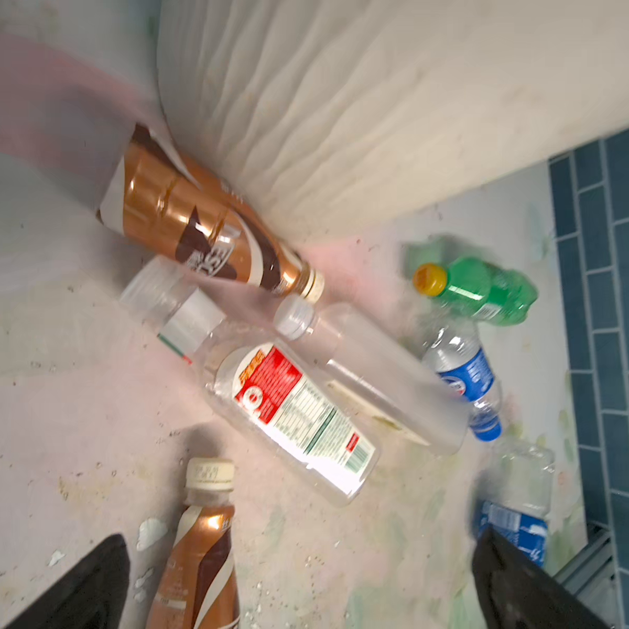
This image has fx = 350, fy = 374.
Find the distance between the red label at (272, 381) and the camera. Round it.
23 cm
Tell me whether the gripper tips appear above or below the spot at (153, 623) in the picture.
above
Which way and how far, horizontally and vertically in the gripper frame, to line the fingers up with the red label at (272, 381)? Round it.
left by 2 cm, down by 4 cm
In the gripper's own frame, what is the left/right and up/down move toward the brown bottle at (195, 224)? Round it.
left by 6 cm, up by 5 cm
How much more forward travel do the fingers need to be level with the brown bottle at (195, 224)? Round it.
16 cm
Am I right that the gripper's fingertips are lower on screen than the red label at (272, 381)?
yes
